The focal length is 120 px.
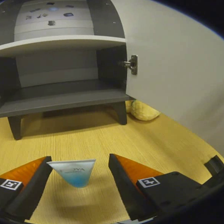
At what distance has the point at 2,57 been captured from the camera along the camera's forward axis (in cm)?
21.2

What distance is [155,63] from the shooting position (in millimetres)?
218

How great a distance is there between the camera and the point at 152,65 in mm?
225

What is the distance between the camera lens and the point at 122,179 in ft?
0.307

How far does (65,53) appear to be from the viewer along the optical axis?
389 millimetres

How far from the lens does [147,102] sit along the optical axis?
0.868ft

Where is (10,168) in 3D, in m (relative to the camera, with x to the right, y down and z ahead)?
(-0.198, 0.135, 0.166)

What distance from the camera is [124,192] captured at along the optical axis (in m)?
0.085

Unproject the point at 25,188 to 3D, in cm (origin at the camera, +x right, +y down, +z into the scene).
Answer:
(-5.8, 6.5, 5.6)

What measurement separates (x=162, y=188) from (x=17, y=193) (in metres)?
0.097

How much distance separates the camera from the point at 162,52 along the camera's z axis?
0.193 metres

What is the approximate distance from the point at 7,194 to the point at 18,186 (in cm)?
1.4

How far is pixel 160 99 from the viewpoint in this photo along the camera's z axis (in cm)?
23.3

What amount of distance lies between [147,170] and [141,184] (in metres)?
0.035

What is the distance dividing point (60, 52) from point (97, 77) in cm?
19.4

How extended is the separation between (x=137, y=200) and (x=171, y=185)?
0.027 metres

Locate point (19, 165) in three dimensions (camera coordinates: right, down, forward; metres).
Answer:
(-0.182, 0.127, 0.180)
